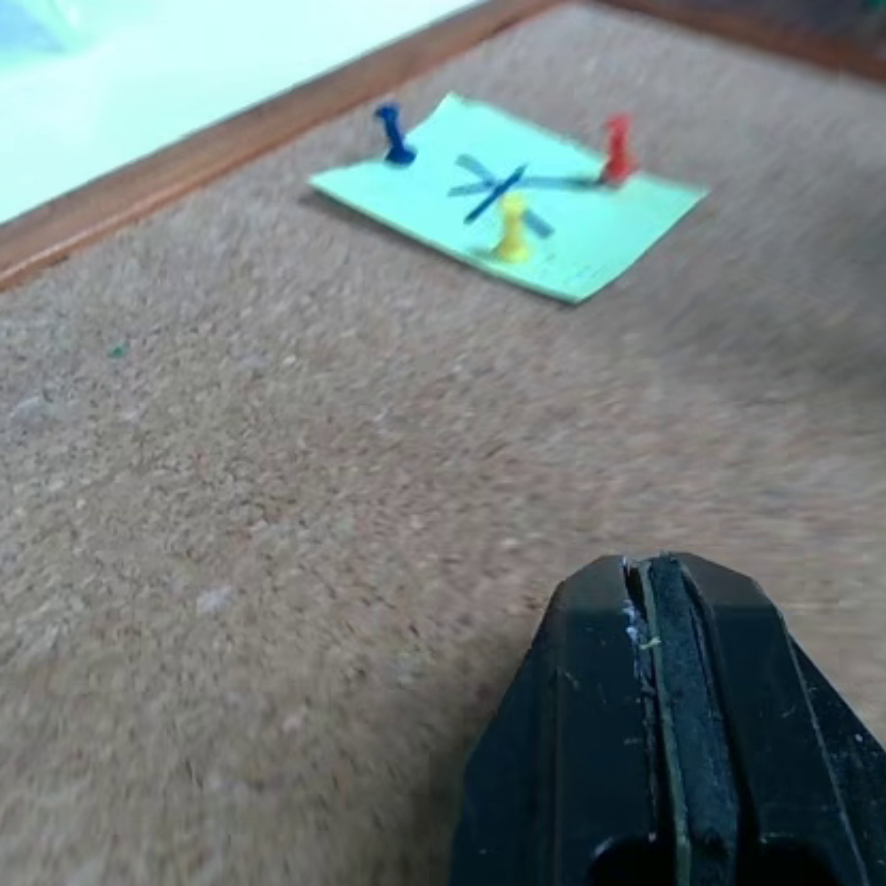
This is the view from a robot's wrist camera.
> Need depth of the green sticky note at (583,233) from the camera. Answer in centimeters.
Roughly 18.1 centimeters.
